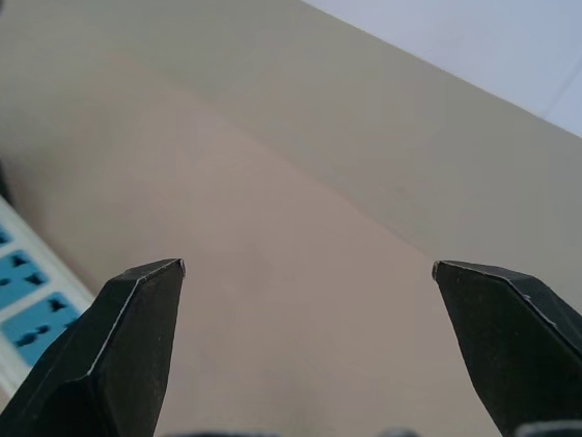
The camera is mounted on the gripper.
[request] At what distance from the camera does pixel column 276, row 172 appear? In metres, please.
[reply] about 0.40 m
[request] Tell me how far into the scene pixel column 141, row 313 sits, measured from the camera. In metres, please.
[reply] about 0.07 m
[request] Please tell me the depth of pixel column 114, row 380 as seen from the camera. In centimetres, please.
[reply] about 6 cm
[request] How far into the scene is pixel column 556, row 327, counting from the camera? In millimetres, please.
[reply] about 65 mm
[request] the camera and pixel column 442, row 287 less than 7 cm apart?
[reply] no
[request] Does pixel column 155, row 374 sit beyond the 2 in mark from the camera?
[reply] yes
